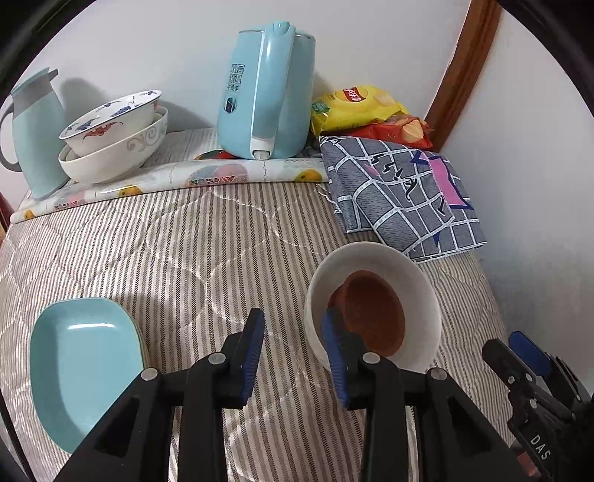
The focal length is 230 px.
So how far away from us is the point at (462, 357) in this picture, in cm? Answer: 20.5
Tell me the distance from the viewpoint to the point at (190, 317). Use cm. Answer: 18.8
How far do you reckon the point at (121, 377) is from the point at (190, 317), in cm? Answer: 9.1
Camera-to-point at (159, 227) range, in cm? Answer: 23.1
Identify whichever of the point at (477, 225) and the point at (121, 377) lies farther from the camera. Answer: point at (477, 225)
